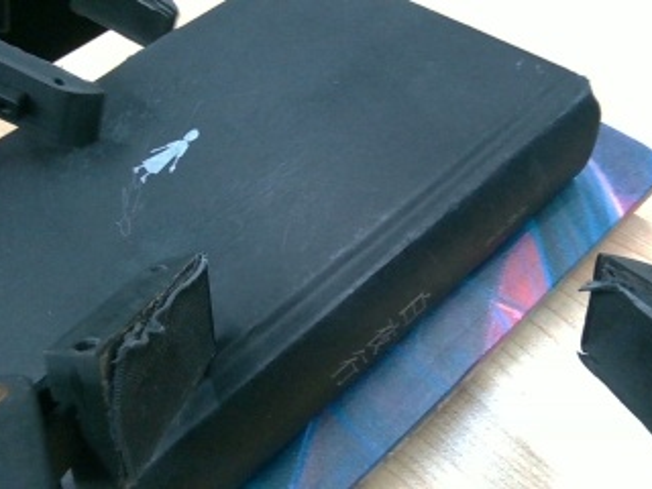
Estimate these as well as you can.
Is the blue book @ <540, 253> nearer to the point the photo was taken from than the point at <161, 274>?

No

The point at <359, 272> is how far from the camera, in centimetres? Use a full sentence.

The distance from the camera to the point at <359, 272> is 10.8 cm.

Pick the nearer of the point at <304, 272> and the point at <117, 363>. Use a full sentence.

For the point at <304, 272> versus the point at <117, 363>, closer to the camera is the point at <117, 363>.

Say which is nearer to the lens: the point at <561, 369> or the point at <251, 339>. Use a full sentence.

Depth-wise, of the point at <561, 369> and the point at <251, 339>, the nearer is the point at <251, 339>.

